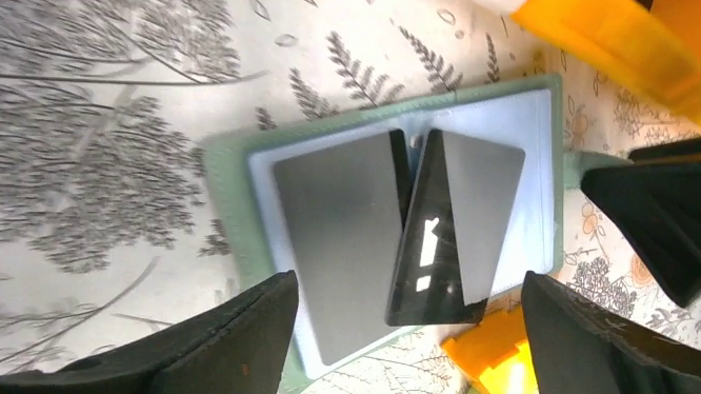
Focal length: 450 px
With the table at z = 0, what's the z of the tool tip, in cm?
4.7 centimeters

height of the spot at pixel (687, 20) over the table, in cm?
2.8 centimeters

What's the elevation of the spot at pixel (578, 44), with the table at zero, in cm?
3.4 centimeters

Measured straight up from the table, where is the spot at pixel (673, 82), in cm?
3.8 centimeters

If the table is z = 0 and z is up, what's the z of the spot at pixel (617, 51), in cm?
3.7 centimeters

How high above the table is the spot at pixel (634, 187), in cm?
4.4 centimeters

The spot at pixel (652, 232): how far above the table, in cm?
5.3 centimeters

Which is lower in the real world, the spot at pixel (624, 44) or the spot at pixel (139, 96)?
The spot at pixel (139, 96)

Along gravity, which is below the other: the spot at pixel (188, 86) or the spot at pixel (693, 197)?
The spot at pixel (188, 86)

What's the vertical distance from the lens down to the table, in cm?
16.4 centimeters

